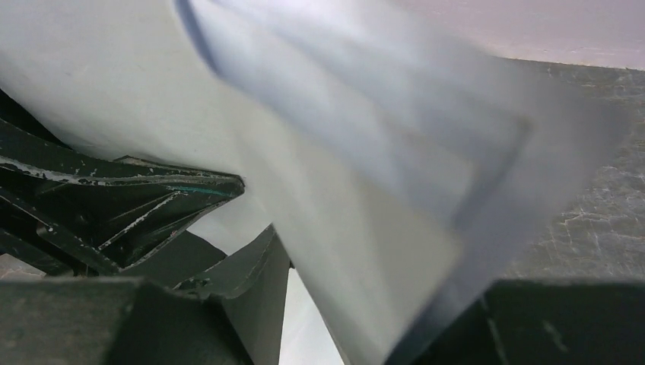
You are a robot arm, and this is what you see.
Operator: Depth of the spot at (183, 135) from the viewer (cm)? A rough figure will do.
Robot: 20 cm.
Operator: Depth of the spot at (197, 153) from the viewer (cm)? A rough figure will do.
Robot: 20 cm.
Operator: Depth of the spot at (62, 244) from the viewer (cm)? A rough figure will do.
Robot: 16 cm.
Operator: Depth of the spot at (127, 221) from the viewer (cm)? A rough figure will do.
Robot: 17 cm.
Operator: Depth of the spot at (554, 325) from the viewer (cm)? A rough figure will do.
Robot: 3 cm.
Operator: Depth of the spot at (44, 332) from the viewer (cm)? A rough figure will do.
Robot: 3 cm.
